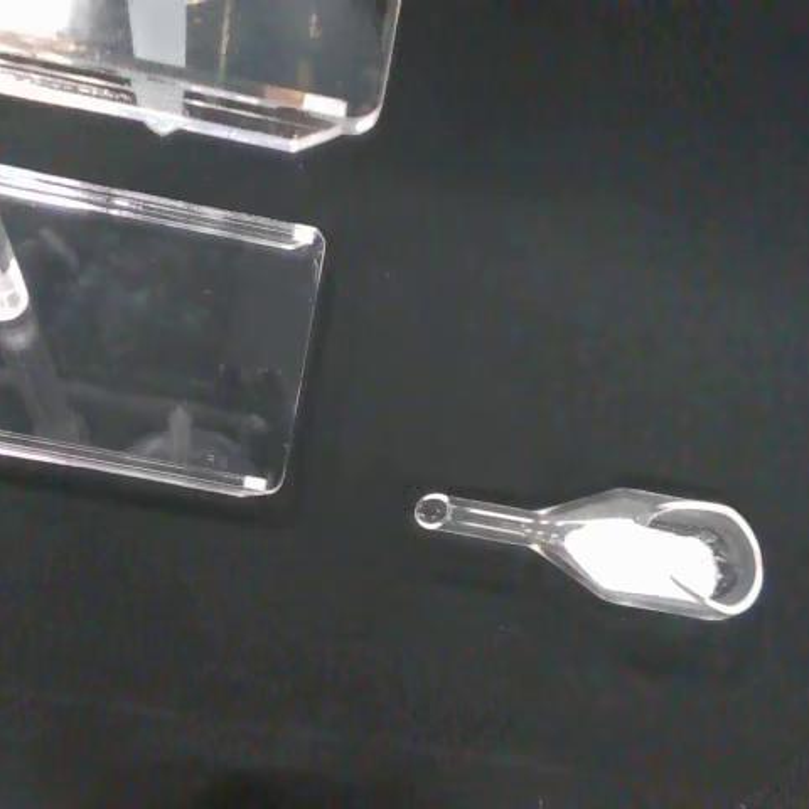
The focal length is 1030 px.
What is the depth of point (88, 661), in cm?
30.5
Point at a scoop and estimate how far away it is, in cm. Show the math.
Location: (632, 550)
Opposite edges: (415, 509), (762, 571)
Size in the image = sqrt((762 - 415)^2 + (571 - 509)^2) = 352 px
Actual size: about 10.7 cm
Depth = focal length * actual size / size in the image = 1030 * 10.7 / 352 = 31.3 cm
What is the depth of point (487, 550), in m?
0.328
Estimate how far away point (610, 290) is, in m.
0.364
